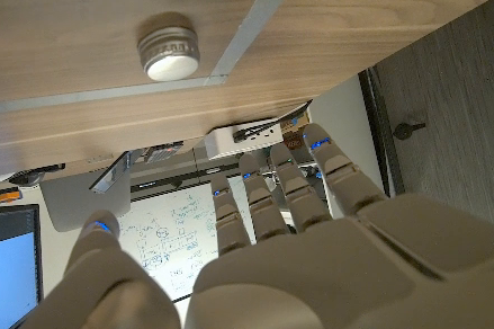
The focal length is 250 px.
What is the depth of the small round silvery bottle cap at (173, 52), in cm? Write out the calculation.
Physical span ≈ 3.4 cm
Edges: (141, 58), (197, 49)
Apparent span = √((197 − 141)² + (58 − 49)²) = 57 px
Distance from the camera = focal length × physical span ÷ apparent span = 250 × 3.4 ÷ 57 = 14.9 cm
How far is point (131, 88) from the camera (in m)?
0.208
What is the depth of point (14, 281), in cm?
78.8
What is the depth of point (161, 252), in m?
1.920
